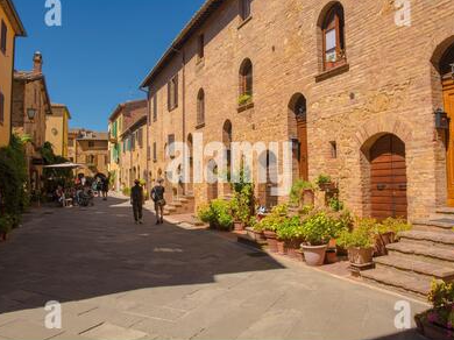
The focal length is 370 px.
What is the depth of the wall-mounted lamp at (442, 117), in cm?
628.5
